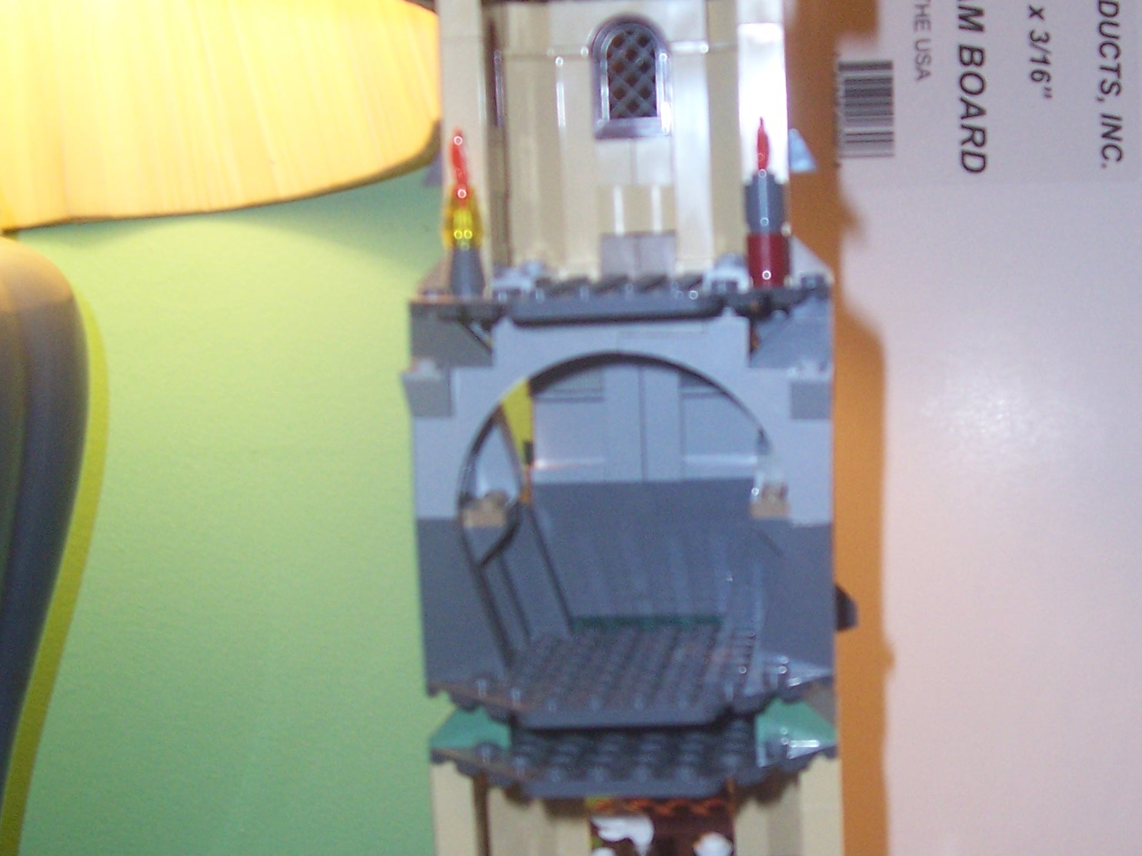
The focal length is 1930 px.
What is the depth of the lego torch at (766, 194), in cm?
36.3
